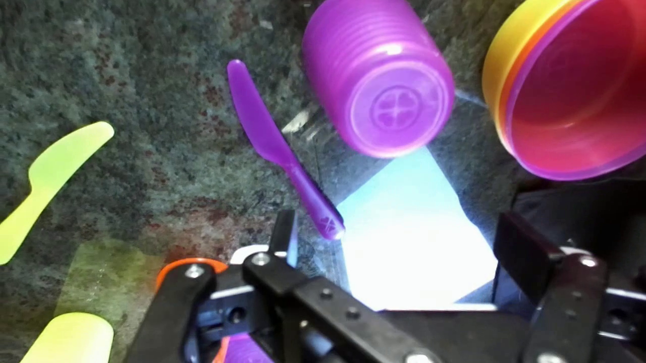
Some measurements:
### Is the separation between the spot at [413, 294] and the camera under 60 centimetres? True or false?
True.

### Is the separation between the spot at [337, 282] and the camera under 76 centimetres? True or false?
True.

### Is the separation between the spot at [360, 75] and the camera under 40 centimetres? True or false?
True.

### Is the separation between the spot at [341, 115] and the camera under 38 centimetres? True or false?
True.

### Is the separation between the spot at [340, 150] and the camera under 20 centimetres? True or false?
False.

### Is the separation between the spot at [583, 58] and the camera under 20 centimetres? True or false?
False.

